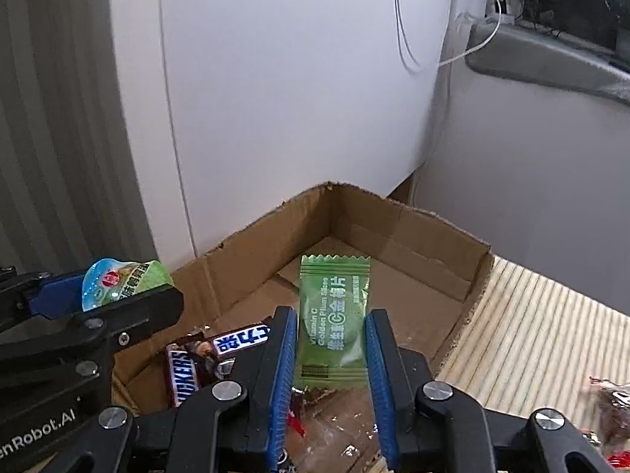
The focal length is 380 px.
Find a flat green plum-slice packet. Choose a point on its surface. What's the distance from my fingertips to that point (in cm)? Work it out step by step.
Where the fingertips would meet: at (328, 327), depth ≈ 12.9 cm
Flat green plum-slice packet: at (333, 319), depth ≈ 10.9 cm
Forward = object depth − fingertip depth = 10.9 − 12.9 = -2.0 cm
Right of the fingertips ≈ 0.1 cm
Down from the fingertips ≈ -0.8 cm
Total distance = √(forward² + right² + down²) = √((-2.0)² + 0.1² + (-0.8)²) = 2.2 cm
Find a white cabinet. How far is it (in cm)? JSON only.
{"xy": [275, 51], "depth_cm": 30.4}
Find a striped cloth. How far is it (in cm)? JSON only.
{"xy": [537, 344], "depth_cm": 26.5}
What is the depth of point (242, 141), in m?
0.32
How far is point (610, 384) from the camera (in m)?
0.22
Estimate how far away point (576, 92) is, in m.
0.54
